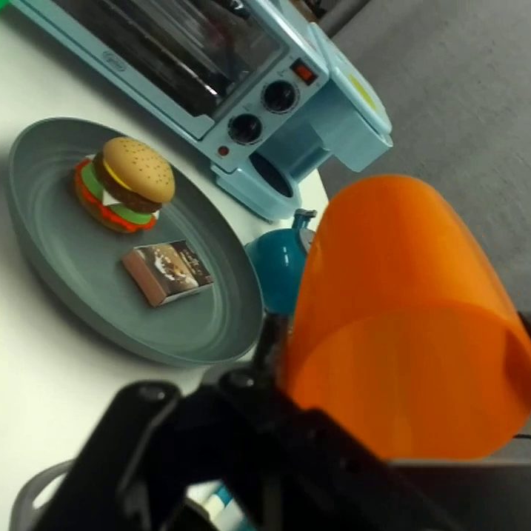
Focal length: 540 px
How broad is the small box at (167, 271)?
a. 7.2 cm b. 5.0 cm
b
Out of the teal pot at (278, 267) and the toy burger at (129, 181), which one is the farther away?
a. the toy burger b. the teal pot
b
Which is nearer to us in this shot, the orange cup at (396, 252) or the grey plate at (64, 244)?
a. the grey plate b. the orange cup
b
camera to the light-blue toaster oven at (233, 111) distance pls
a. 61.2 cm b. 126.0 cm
a
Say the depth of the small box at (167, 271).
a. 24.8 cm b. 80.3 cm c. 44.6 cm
c
